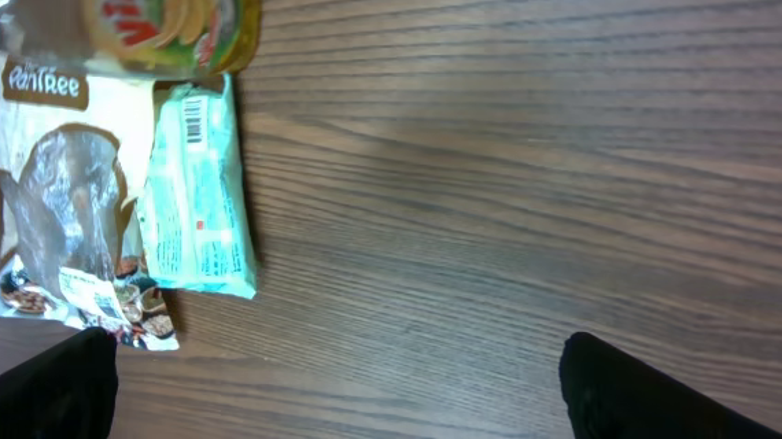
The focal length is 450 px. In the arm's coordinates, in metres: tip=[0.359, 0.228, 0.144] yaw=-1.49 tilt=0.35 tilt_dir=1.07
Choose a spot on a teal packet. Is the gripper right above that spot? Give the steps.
Teal packet: at (190, 205)
Going straight down, the gripper lands at: (434, 191)
Offset right in the image ≈ -0.137 m
Offset up in the image ≈ -0.013 m
Image right, in the arm's axes = (cos(yaw), sin(yaw)) = (cos(-1.49), sin(-1.49)) = (0.081, -0.997)
Image up, in the arm's axes = (-sin(yaw), cos(yaw)) = (0.997, 0.081)
Move = offset right · image right + offset up · image up = -0.137 · (0.081, -0.997) + (-0.013) · (0.997, 0.081) = (-0.024, 0.136) m
Goal = tip + move = (0.359, 0.228) + (-0.024, 0.136) = (0.335, 0.364) m
Length of the move = √((-0.024)² + 0.136²) = 0.138 m
Lined up (within 0.02 m)? 0.138 ≥ 0.02, so no
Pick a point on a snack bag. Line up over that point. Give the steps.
Snack bag: at (67, 121)
Going straight down, the gripper lands at: (434, 191)
Offset right in the image ≈ -0.212 m
Offset up in the image ≈ 0.033 m
Image right, in the arm's axes = (cos(yaw), sin(yaw)) = (cos(-1.49), sin(-1.49)) = (0.081, -0.997)
Image up, in the arm's axes = (-sin(yaw), cos(yaw)) = (0.997, 0.081)
Move = offset right · image right + offset up · image up = -0.212 · (0.081, -0.997) + 0.033 · (0.997, 0.081) = (0.016, 0.214) m
Goal = tip + move = (0.359, 0.228) + (0.016, 0.214) = (0.375, 0.442) m
Length of the move = √(0.016² + 0.214²) = 0.215 m
Lined up to begin with (within 0.02 m)? 0.215 ≥ 0.02, so no
